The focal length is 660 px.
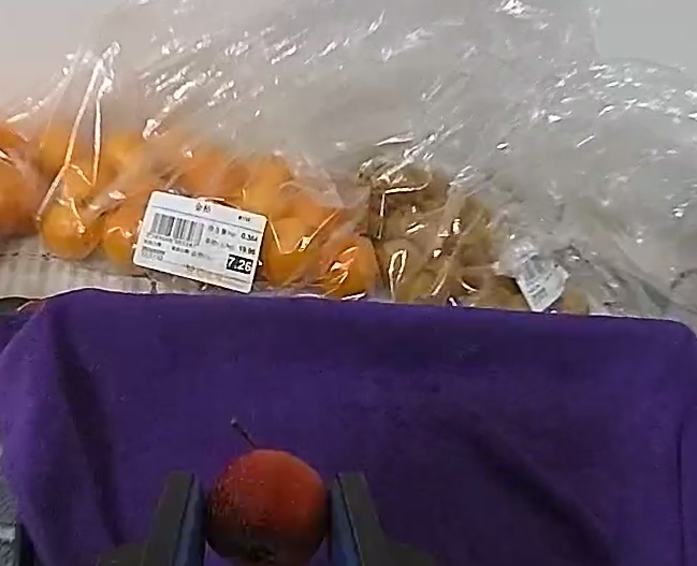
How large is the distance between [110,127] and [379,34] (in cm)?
14.7

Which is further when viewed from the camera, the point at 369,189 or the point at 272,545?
the point at 369,189

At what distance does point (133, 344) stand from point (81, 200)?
94 mm

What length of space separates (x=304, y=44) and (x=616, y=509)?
27.1cm

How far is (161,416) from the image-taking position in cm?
24.5

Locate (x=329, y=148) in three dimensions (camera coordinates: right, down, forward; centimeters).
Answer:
(-0.9, -7.1, 34.6)

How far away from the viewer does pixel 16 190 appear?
294mm

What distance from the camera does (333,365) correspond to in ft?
0.907

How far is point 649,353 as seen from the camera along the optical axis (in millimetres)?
323

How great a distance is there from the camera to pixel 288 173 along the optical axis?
1.102ft

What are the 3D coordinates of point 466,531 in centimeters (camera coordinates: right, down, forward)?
(4.9, 9.8, 25.0)

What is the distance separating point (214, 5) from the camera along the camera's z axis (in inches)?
11.59

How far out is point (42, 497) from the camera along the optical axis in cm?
18.1

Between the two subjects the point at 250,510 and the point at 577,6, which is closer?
the point at 250,510

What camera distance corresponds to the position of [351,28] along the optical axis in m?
0.325

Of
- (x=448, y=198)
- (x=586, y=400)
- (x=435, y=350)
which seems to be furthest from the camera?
(x=448, y=198)

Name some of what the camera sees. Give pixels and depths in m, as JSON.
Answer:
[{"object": "purple towel", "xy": [488, 439], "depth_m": 0.283}, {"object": "small red fruit", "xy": [266, 509], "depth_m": 0.107}]

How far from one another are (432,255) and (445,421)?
88 mm
